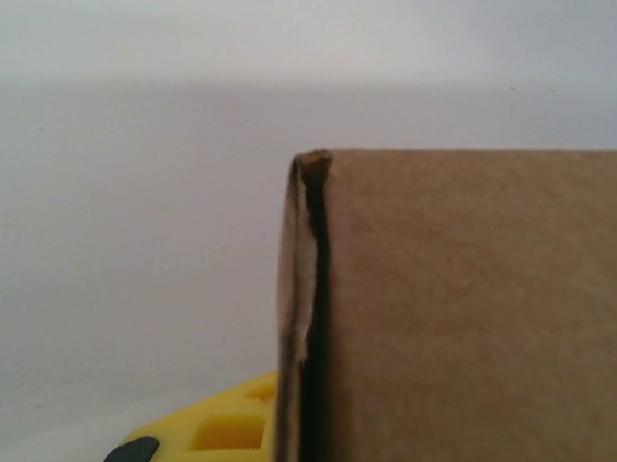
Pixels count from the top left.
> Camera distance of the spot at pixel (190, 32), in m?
Depth: 0.245 meters.
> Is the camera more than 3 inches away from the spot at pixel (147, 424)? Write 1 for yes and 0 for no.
1
